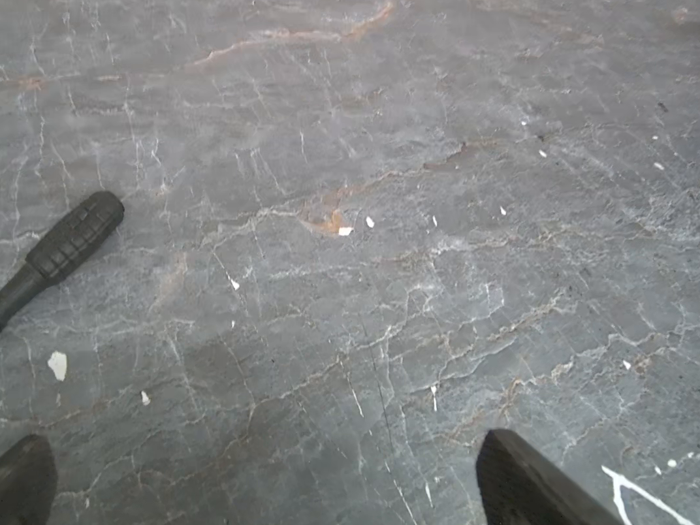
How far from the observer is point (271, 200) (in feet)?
0.68

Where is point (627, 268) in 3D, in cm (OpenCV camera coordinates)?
(13.0, 0.0, 24.4)

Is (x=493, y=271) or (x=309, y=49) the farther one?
(x=309, y=49)

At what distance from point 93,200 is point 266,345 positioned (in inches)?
3.56

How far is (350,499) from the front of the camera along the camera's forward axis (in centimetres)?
15.5

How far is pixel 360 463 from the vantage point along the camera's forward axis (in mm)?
161

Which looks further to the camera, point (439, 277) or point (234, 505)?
point (439, 277)

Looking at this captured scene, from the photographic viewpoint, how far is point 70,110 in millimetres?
204

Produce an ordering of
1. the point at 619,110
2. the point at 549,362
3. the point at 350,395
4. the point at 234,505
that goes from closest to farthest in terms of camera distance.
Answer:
the point at 234,505, the point at 350,395, the point at 549,362, the point at 619,110

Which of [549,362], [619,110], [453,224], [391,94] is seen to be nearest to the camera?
[549,362]

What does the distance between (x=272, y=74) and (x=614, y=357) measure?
0.22 metres

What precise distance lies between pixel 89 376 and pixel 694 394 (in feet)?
0.79

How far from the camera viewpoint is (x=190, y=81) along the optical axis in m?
0.24

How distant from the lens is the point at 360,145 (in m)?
0.24

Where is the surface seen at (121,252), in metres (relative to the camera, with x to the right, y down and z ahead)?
(-0.098, -0.004, 0.173)

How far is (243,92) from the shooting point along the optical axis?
0.24 m

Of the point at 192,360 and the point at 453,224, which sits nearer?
the point at 192,360

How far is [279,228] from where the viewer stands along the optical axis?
20.2 cm

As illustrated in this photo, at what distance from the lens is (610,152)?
0.29 metres

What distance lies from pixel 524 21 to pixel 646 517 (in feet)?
1.04

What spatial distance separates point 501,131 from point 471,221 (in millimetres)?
76

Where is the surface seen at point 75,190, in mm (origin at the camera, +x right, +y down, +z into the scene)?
(-128, -31, 182)

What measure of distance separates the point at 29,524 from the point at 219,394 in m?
0.07
